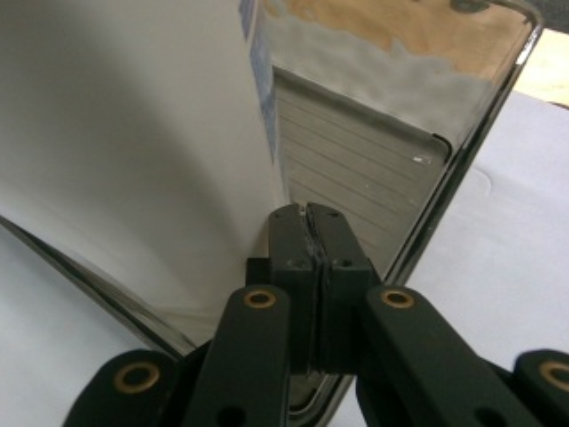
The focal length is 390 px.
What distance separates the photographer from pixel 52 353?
164mm

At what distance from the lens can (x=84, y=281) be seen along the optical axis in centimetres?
17.7

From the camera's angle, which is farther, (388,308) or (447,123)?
(447,123)

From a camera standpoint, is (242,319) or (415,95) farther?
(415,95)

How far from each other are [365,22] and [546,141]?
11.0cm

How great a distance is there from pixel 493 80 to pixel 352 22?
0.065 metres

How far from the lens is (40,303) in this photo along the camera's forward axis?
0.174m

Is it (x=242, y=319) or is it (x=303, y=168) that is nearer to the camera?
(x=242, y=319)

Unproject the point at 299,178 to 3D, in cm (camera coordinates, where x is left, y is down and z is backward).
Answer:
(-0.7, -1.7, -19.4)

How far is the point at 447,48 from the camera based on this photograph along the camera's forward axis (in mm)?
161

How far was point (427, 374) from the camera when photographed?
5.3 cm

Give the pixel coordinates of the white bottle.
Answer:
[73, 116]

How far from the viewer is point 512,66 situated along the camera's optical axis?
0.140 meters

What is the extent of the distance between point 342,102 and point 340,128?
18 mm

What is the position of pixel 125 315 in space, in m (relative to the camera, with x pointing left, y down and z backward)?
(0.071, 0.045, -0.168)

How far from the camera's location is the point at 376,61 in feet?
0.608

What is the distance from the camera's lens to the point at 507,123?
20.3 centimetres

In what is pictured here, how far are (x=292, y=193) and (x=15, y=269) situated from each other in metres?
0.140
